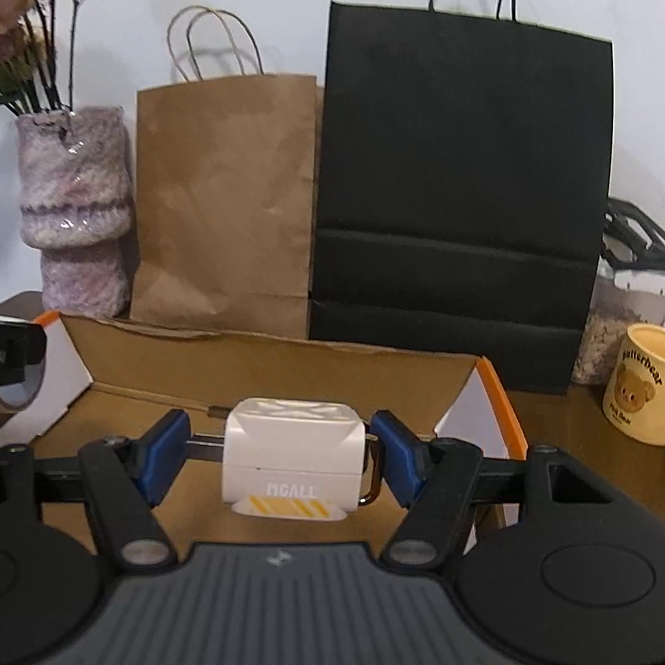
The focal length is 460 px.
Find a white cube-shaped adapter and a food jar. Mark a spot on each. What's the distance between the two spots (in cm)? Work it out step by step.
White cube-shaped adapter: at (295, 451), depth: about 12.2 cm
Food jar: at (628, 311), depth: about 33.8 cm
Offset in the image plane: about 32.6 cm
Depth offset = 33.8 - 12.2 = 21.6 cm
Distance = sqrt(offset in the image plane^2 + depth offset^2) = sqrt(32.6^2 + 21.6^2) = 39.1 cm
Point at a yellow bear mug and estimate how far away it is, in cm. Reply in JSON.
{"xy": [658, 390], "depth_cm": 27.3}
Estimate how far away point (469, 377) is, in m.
0.293
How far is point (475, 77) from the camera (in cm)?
30.9
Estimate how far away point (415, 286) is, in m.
0.378
